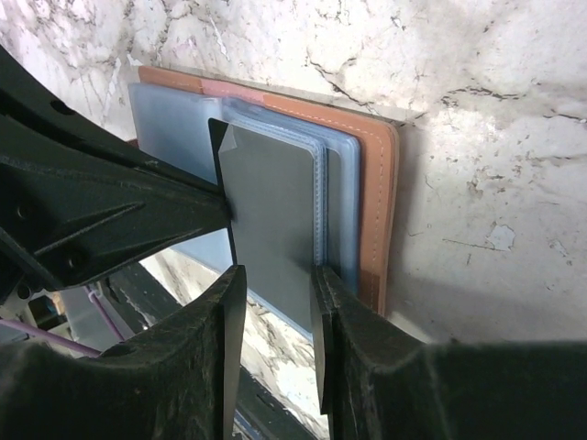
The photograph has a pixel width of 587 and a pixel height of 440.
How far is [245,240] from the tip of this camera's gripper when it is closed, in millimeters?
38

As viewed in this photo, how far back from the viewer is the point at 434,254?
12.3 centimetres

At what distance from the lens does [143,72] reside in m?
0.207

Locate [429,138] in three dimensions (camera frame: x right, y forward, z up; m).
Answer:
(0.038, 0.111, 0.023)

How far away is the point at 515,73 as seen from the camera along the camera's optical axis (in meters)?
0.090

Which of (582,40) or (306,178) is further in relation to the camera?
(306,178)

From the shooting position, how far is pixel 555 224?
0.095m

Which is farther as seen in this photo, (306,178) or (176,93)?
(176,93)

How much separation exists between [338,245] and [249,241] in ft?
0.182

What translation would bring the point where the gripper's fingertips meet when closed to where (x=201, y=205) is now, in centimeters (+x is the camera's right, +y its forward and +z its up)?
(-3.3, 1.8, 2.5)

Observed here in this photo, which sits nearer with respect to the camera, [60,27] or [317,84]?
[317,84]

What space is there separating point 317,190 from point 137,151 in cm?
8.4

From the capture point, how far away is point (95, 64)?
0.872 feet

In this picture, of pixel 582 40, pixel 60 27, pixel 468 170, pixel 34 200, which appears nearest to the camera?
pixel 582 40

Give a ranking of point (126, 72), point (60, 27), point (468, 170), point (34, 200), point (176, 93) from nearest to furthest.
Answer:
point (468, 170) → point (34, 200) → point (176, 93) → point (126, 72) → point (60, 27)

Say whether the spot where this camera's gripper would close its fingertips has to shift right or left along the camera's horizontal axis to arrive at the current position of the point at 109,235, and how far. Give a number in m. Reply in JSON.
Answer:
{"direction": "left", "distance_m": 0.072}

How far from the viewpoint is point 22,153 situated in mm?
136

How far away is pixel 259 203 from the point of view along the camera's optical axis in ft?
0.533

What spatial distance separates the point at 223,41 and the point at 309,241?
0.088 metres

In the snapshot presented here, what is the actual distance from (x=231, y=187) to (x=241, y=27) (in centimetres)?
6.3

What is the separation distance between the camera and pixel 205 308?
9.8 centimetres

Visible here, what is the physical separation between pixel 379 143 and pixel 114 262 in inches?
5.03

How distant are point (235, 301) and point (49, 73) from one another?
33.8cm

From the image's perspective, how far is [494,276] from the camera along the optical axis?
0.111 meters

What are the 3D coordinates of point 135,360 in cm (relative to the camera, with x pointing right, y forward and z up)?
(-2.5, 6.2, -2.2)

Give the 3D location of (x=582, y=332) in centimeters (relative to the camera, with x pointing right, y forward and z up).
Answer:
(7.3, 9.8, -2.8)

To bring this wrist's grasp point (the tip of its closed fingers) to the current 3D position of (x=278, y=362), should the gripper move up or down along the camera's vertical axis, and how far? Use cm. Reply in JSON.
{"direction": "down", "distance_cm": 6.1}
